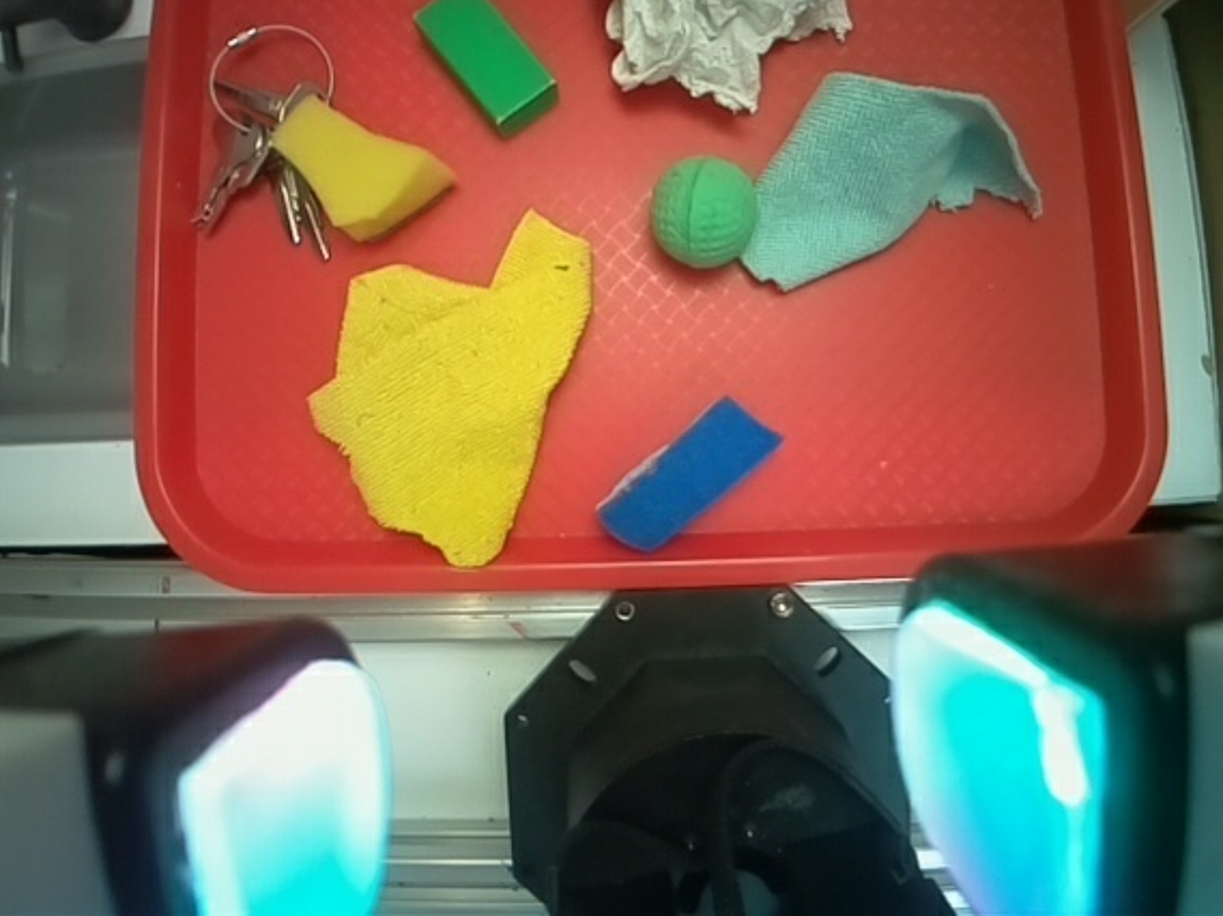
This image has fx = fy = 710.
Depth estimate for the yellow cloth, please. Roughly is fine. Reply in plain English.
About 271 mm from the camera.
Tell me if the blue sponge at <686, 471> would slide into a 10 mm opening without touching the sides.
No
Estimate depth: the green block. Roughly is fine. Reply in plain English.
About 280 mm.
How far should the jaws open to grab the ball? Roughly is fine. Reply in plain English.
Around 40 mm, I'd say.
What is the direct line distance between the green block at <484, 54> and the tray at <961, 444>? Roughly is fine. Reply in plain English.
Looks like 250 mm.
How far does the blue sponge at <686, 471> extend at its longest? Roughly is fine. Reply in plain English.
It's 70 mm long.
